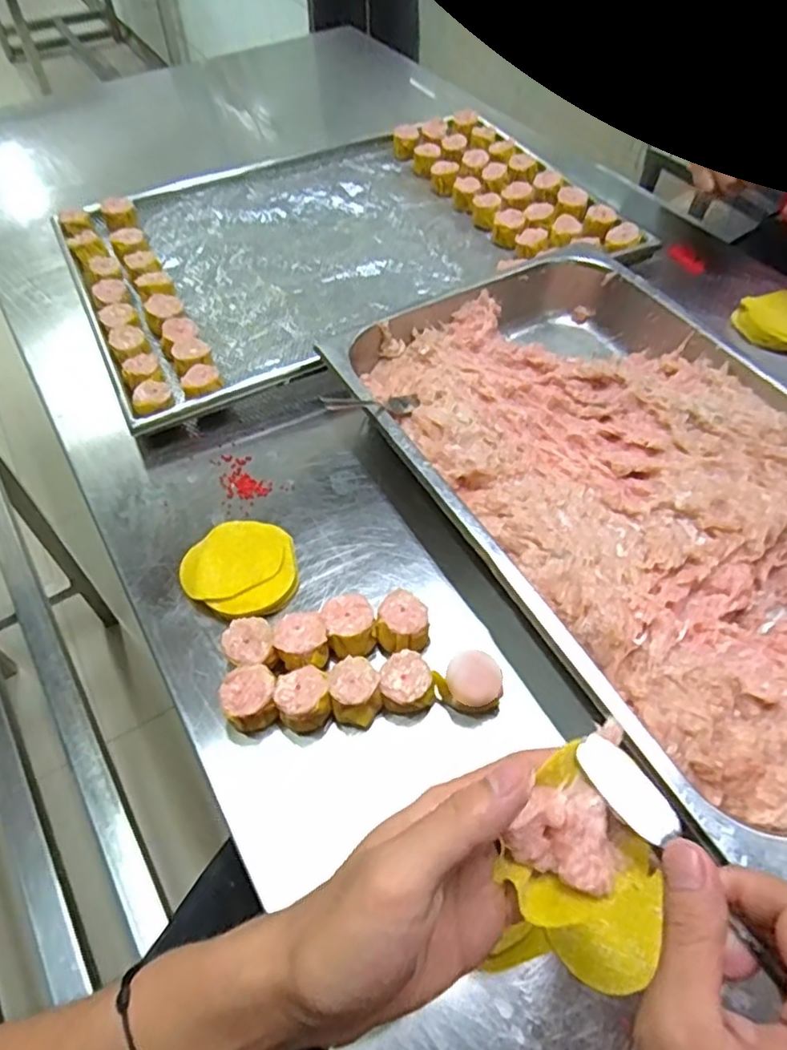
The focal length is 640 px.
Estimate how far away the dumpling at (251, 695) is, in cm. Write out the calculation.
Endpoints: (247, 665), (247, 734)
True size ≈ 4.7 cm
Size in the image = 734 - 665 = 69 px
Distance from the camera = focal length × true size / size in the image = 640 × 4.7 / 69 = 43.6 cm
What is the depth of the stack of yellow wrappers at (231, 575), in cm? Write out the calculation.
Endpoints: (178, 572), (298, 572)
True size ≈ 9.5 cm
Size in the image = 298 - 178 = 120 px
Distance from the camera = focal length × true size / size in the image = 640 × 9.5 / 120 = 50.7 cm
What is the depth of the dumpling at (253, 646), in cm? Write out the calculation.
Endpoints: (220, 642), (273, 642)
True size ≈ 3.7 cm
Size in the image = 273 - 220 = 53 px
Distance from the camera = focal length × true size / size in the image = 640 × 3.7 / 53 = 44.7 cm
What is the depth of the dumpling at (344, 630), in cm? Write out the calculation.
Endpoints: (345, 594), (345, 658)
True size ≈ 4.7 cm
Size in the image = 658 - 594 = 64 px
Distance from the camera = focal length × true size / size in the image = 640 × 4.7 / 64 = 47.0 cm
